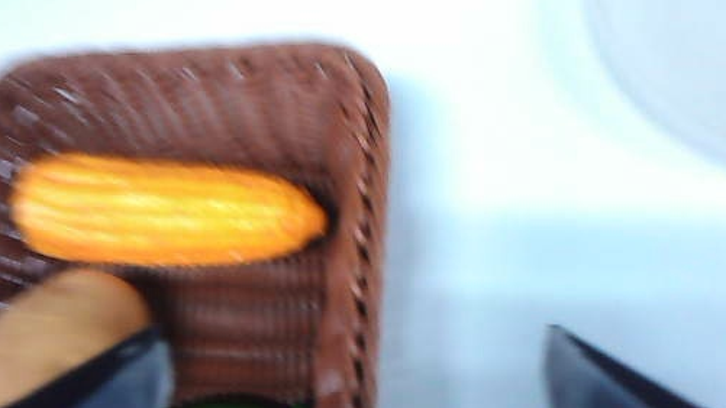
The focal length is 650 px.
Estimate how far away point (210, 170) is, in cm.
27.6
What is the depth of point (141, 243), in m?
0.275
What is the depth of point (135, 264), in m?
0.310
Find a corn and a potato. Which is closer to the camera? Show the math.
Corn: pixel (164, 211), depth ~ 27.1 cm
Potato: pixel (34, 340), depth ~ 23.8 cm
Comparison: 23.8 < 27.1
Answer: potato
